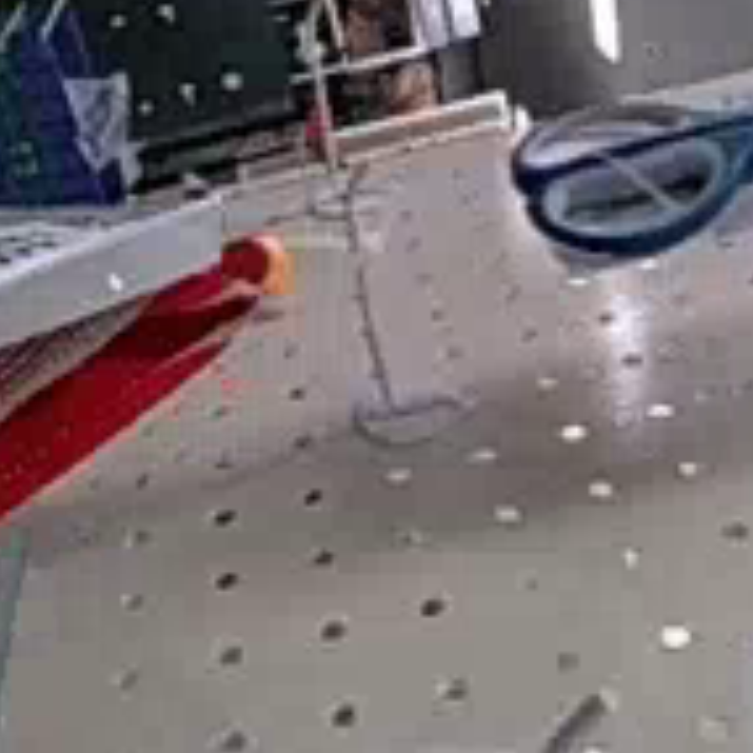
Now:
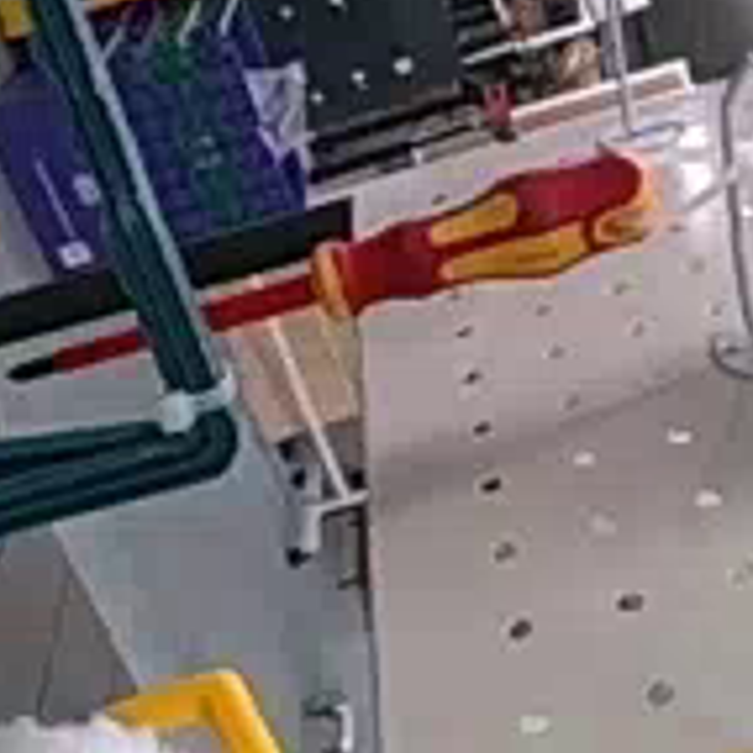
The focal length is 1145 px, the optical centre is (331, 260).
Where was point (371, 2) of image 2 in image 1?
[199, 16]
